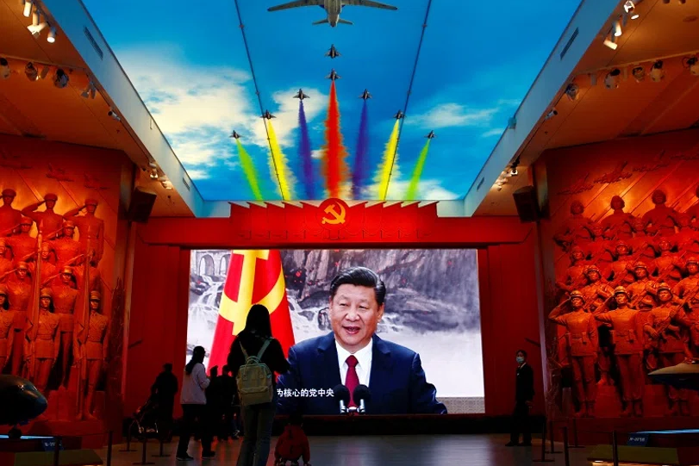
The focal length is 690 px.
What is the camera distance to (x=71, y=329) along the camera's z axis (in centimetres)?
1043

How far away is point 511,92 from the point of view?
37.4 feet

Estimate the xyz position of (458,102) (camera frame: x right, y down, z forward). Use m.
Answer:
(1.84, -2.22, 11.68)

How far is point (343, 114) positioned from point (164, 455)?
632 cm

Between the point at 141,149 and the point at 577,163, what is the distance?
7.21 meters

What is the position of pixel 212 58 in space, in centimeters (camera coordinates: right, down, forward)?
(-201, -257, 1006)

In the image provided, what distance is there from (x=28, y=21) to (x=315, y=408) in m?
9.49

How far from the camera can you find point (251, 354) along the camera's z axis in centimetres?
498

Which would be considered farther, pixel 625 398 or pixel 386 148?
pixel 386 148

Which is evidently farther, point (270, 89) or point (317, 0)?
point (270, 89)

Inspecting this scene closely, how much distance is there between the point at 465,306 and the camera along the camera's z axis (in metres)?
15.5

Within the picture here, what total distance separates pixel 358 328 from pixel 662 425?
6.88m

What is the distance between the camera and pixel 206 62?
33.4ft

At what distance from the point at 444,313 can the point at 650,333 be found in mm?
5774

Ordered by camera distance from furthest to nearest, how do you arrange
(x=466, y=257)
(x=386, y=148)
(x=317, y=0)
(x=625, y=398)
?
(x=466, y=257) → (x=386, y=148) → (x=625, y=398) → (x=317, y=0)

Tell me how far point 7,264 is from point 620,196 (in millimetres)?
9397

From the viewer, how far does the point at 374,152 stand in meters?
13.6

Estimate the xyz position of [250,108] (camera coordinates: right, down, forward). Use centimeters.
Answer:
(-170, -214, 1177)

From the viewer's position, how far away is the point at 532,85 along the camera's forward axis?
36.2 feet

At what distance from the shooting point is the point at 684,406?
9.90 meters

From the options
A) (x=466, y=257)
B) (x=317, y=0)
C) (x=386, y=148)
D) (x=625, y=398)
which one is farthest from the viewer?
(x=466, y=257)

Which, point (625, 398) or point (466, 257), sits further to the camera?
point (466, 257)

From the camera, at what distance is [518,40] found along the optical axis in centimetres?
978
